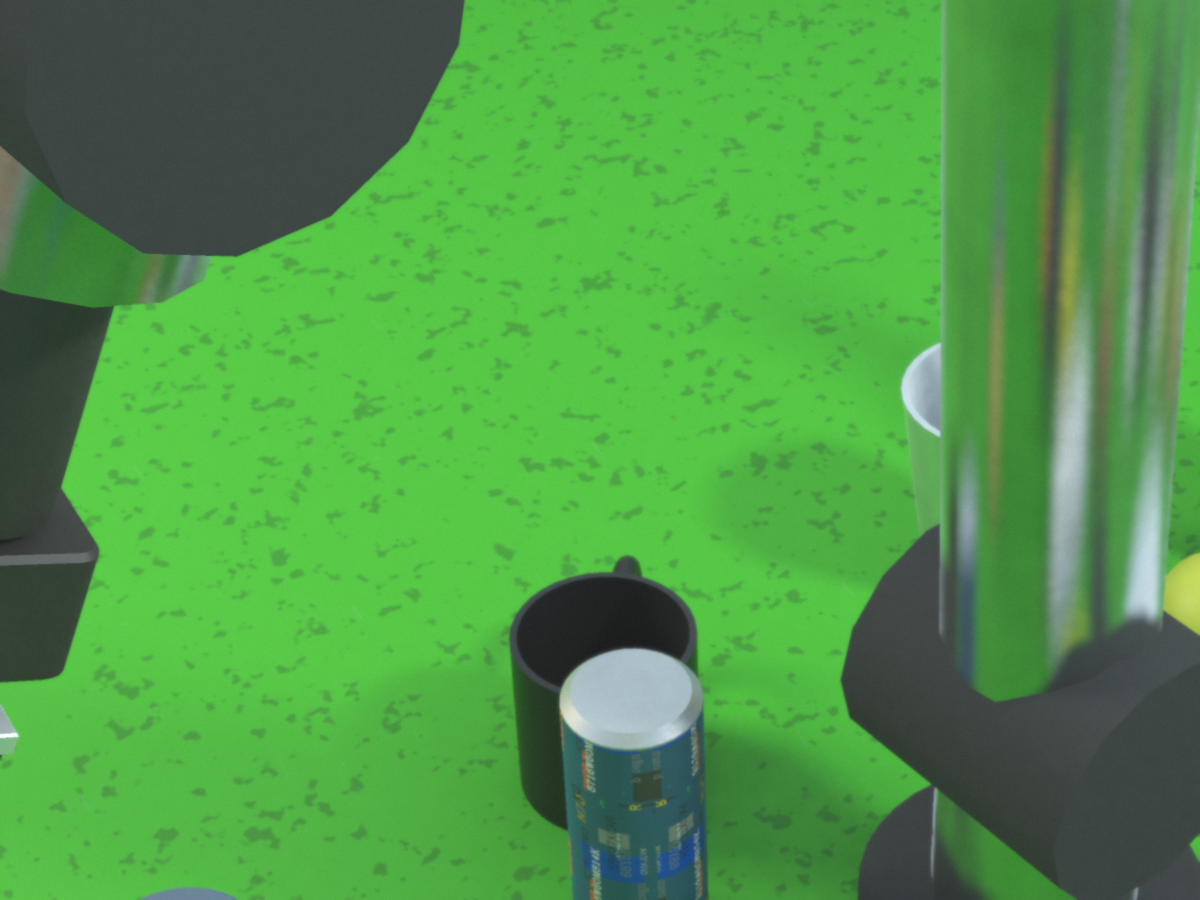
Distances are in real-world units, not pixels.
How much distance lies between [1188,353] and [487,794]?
0.447 m

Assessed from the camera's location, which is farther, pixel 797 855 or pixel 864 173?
pixel 864 173

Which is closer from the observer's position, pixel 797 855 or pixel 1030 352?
pixel 1030 352

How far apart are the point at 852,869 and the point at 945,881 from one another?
83 mm

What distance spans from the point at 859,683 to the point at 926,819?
0.363ft

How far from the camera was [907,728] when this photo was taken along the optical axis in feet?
3.364

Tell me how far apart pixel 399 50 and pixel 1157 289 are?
1.200 ft

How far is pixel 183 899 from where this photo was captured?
0.958 metres

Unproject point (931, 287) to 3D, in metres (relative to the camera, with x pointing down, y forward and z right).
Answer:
(-0.084, 1.467, 0.171)

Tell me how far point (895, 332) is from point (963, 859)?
0.438m

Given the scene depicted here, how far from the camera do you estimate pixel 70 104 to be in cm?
54.0

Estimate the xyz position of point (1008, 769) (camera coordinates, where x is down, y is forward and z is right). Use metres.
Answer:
(0.111, 0.988, 0.142)

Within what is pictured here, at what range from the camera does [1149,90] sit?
82.8cm

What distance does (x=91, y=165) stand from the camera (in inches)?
21.65

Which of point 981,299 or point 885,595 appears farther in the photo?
point 885,595

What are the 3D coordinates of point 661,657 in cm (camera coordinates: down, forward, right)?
(7.7, 106.1, 2.3)

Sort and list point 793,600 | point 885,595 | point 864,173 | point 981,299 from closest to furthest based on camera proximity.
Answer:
1. point 981,299
2. point 885,595
3. point 793,600
4. point 864,173

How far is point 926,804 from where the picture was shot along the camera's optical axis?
1.133m

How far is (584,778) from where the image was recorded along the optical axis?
1050 mm

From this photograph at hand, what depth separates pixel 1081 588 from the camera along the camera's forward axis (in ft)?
3.116

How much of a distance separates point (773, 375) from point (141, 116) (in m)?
0.881

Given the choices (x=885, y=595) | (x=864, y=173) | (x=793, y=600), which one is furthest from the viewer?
(x=864, y=173)

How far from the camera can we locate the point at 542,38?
5.507ft
